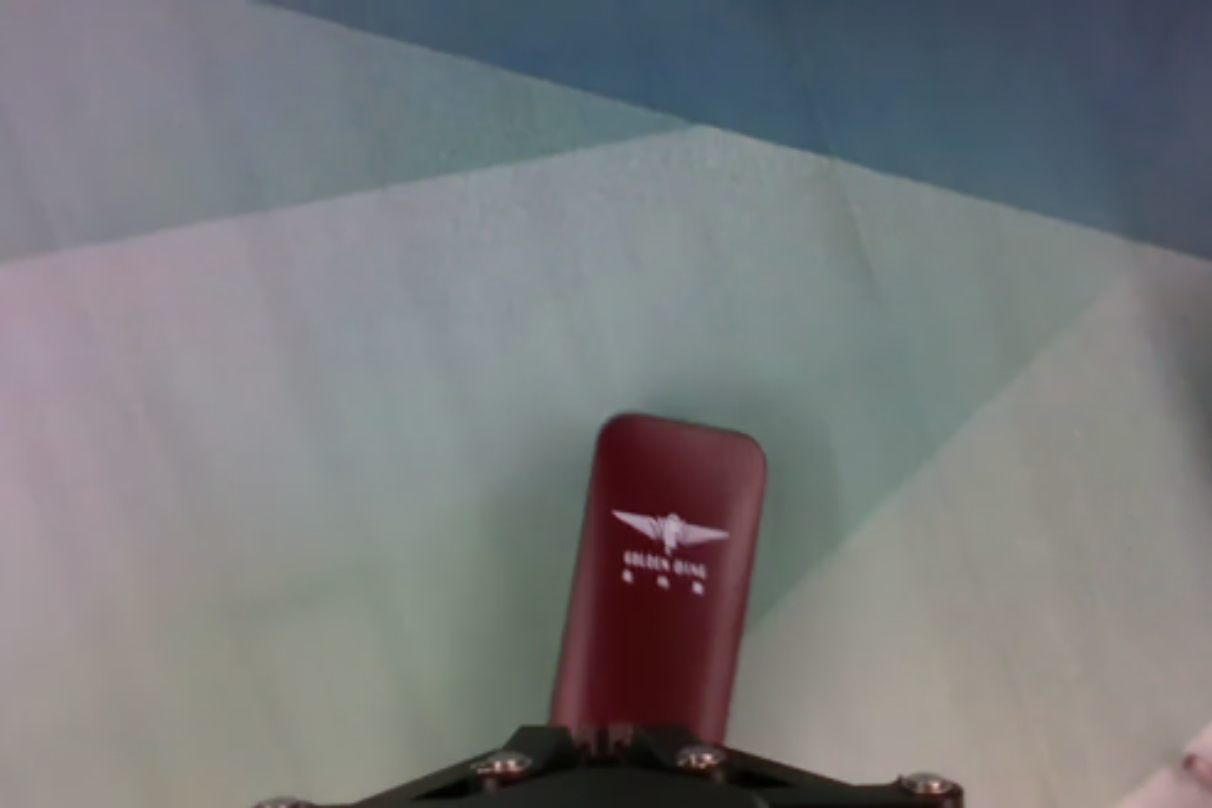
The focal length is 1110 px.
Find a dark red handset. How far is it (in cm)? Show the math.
Pixel: (658, 602)
Edge pixels: (578, 567), (748, 596)
Span in the image = sqrt((748 - 578)^2 + (596 - 567)^2) = 172 px
True span ≈ 4.7 cm
Distance = focal length * true span / span in the image = 1110 * 4.7 / 172 = 30.3 cm
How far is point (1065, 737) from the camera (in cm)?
34.4
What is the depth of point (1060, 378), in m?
0.33
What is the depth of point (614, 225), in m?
0.32
